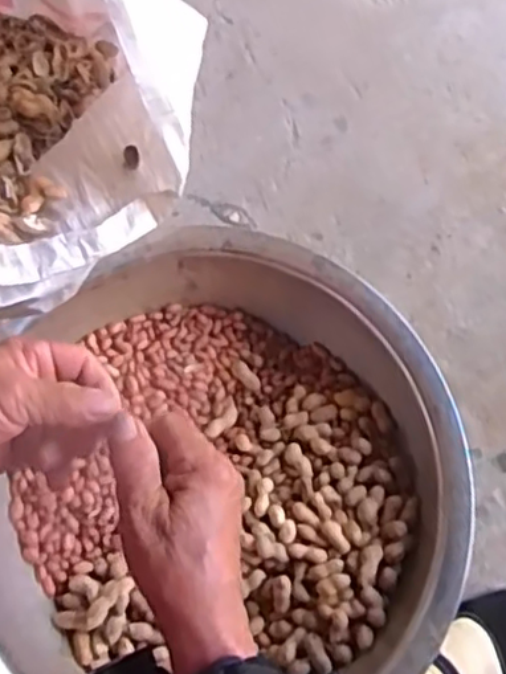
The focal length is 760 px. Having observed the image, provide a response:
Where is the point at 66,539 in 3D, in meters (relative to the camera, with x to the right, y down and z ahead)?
(-0.167, 0.178, 0.714)

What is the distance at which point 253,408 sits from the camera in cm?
76.0

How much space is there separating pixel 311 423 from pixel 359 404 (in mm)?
49

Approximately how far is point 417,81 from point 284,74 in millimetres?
166

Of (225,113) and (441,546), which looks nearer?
(441,546)

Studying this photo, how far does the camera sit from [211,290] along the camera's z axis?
30.05 inches

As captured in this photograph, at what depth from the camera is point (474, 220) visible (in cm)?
85.4

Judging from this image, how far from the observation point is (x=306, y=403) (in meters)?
0.74

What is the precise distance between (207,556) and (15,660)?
0.31 meters

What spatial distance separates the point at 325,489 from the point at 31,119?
409 millimetres

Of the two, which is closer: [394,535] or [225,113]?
[394,535]

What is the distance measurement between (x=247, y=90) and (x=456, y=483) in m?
0.52

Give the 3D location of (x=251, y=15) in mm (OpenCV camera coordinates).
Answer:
(-2, -410, 926)

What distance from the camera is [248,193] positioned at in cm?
85.5

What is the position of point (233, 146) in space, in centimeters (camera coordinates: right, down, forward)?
(-2.2, -22.4, 86.9)

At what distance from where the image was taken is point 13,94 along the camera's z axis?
1.892 ft

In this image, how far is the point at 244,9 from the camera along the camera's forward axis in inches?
36.49

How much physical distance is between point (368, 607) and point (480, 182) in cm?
48.4

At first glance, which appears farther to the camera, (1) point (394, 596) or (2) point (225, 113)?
(2) point (225, 113)

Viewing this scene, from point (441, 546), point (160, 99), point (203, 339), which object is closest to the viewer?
point (160, 99)

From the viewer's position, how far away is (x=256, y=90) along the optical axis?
0.91 metres

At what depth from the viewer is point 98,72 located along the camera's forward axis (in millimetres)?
639

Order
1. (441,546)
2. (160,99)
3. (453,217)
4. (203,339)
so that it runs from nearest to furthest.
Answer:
1. (160,99)
2. (441,546)
3. (203,339)
4. (453,217)
